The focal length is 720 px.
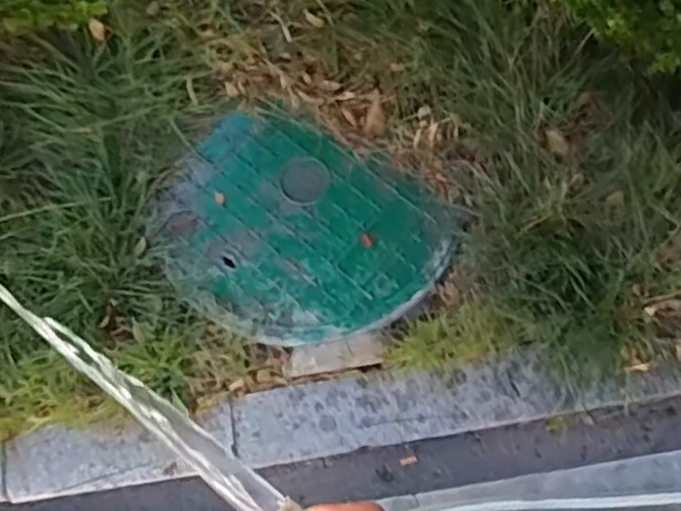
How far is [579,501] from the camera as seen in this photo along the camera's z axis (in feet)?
4.579

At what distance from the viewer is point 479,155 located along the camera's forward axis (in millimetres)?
1545

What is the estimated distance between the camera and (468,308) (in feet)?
4.724

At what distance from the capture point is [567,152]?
150.6 centimetres

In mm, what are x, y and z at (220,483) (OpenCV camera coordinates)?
(-90, 170, 547)

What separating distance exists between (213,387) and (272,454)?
18.0cm

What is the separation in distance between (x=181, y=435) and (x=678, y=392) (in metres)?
1.206

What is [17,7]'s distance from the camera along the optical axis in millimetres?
1481

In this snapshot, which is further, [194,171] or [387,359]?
[194,171]

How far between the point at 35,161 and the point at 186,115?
1.090 ft

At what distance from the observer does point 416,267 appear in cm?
150.0

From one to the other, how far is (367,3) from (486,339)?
75.8 cm

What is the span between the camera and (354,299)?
1.497 metres

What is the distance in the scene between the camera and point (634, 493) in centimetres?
139.9

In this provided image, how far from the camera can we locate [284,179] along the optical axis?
1581 mm

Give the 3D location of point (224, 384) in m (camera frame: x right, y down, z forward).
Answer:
(-0.234, 0.260, 1.477)

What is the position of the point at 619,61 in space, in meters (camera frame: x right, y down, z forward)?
(0.600, -0.418, 1.527)

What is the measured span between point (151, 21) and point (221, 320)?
66.9 centimetres

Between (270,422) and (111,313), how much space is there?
387 mm

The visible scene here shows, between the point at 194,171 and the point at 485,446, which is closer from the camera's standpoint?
the point at 485,446
